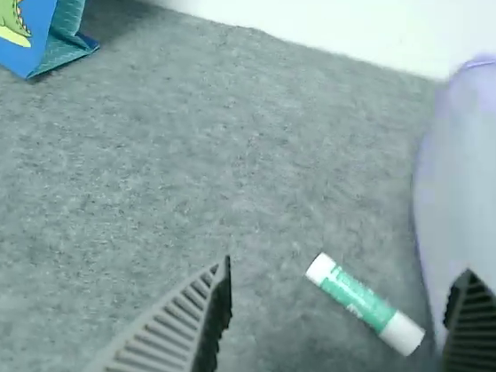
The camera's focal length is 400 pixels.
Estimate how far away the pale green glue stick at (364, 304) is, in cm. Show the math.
Real size ≈ 1.9 cm
Edges: (356, 315), (374, 293)
Size in the image = sqrt((374 - 356)^2 + (315 - 293)^2) = 28 px
Depth = focal length * real size / size in the image = 400 * 1.9 / 28 = 27.1 cm
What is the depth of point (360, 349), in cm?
25.8
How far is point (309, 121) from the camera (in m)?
0.39
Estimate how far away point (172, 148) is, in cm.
34.0
